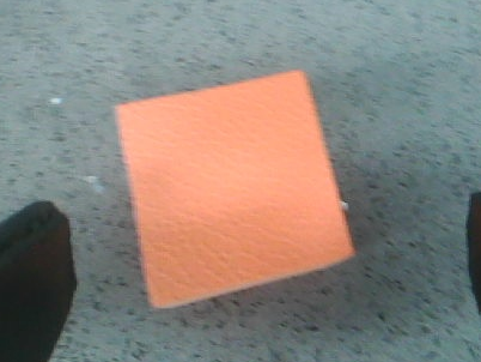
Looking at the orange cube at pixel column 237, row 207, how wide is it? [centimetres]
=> 6.1 cm.
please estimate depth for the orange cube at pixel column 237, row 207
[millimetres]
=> 177 mm.
